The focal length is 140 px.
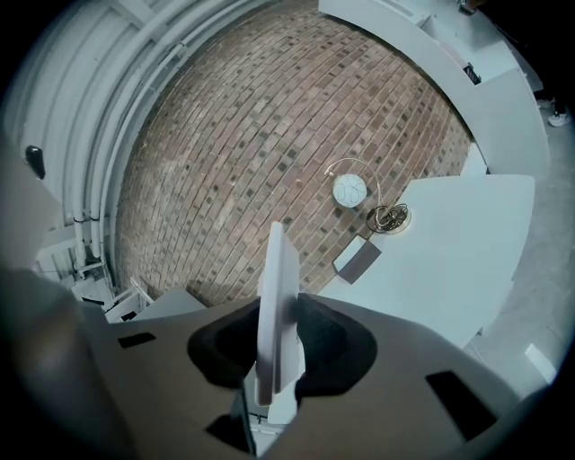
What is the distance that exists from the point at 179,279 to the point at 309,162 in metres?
1.187

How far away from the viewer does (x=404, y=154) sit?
0.541 m

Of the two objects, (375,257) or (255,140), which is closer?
(375,257)

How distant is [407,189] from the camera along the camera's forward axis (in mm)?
566

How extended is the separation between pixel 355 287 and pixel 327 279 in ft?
0.700

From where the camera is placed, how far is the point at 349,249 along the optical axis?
0.641 meters

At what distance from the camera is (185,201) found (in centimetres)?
70.0

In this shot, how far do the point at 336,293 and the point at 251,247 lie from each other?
503 millimetres

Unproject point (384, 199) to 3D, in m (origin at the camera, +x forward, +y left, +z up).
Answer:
(0.608, -0.506, 0.150)

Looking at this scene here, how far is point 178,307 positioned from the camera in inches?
24.81

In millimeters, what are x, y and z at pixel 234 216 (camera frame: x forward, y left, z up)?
(696, 278, 58)

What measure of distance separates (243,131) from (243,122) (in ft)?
0.171

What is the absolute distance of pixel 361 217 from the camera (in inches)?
25.21

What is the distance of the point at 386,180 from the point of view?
586mm

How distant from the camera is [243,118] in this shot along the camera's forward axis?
57.7 cm

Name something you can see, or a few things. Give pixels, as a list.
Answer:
- calculator (275, 296)

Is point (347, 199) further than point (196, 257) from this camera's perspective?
No
